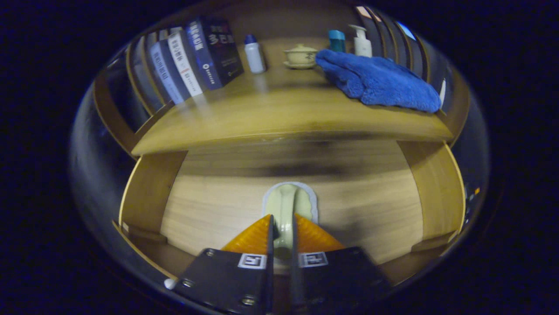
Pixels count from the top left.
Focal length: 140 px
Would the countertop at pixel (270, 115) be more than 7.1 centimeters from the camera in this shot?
Yes.
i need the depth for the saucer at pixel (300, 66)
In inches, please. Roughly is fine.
10 inches.
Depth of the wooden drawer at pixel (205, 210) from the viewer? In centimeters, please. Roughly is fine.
20 centimeters.
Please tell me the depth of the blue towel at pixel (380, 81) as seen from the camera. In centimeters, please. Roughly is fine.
10 centimeters.
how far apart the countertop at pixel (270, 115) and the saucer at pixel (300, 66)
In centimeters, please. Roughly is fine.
22 centimeters.
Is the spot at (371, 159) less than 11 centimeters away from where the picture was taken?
No.
